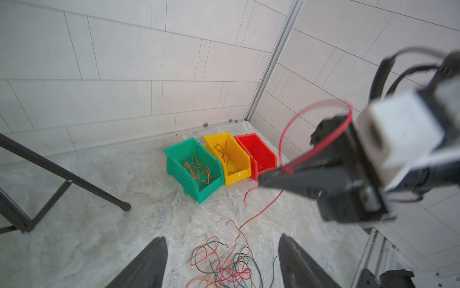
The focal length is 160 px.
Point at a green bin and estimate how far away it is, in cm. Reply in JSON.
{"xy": [182, 150], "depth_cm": 53.6}
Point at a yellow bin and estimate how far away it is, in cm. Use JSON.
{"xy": [224, 139], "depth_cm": 63.4}
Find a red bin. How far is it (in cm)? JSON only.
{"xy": [264, 162], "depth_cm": 65.9}
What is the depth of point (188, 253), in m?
0.384
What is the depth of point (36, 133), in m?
0.413
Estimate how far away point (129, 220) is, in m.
0.394
